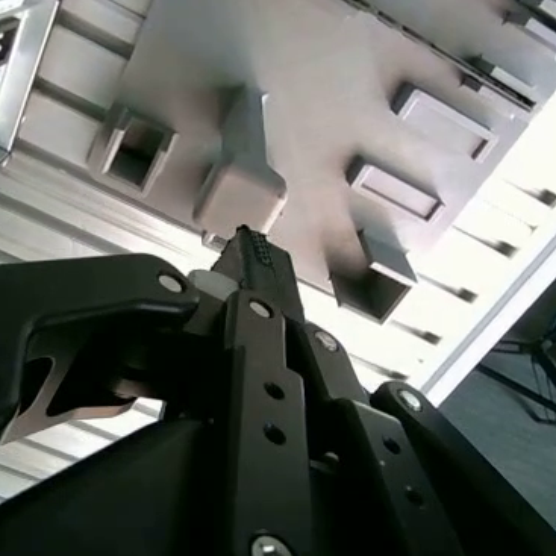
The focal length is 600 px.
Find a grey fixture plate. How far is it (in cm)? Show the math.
Position in the image: (232, 24)
Endpoints: (153, 2), (500, 159)
Apparent span = √((500 − 153)² + (159 − 2)²) = 381 px
Physical span ≈ 21.7 cm
Distance = focal length × physical span / apparent span = 600 × 21.7 / 381 = 34.2 cm
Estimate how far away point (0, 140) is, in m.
0.354
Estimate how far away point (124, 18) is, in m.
0.326
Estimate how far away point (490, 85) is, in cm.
30.5
